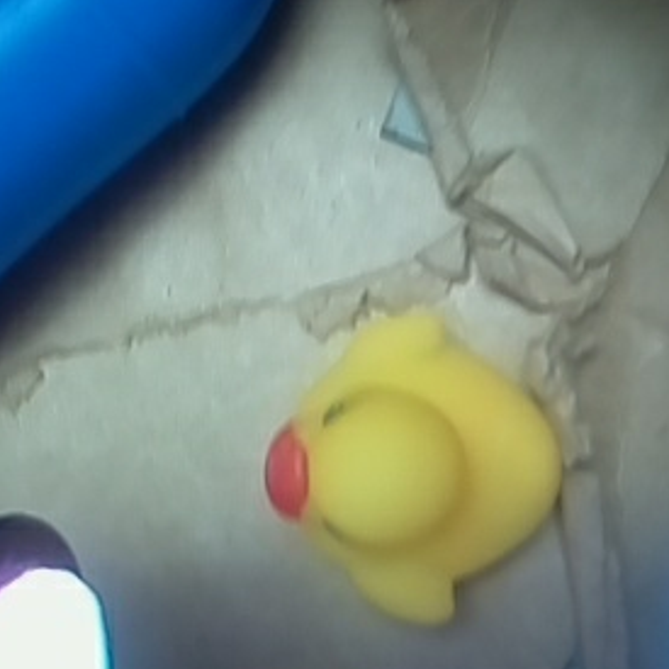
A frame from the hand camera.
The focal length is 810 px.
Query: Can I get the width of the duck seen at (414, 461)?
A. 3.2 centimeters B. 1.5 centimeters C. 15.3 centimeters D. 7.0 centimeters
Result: A.
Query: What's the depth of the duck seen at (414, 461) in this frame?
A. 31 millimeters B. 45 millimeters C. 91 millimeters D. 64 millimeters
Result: C.
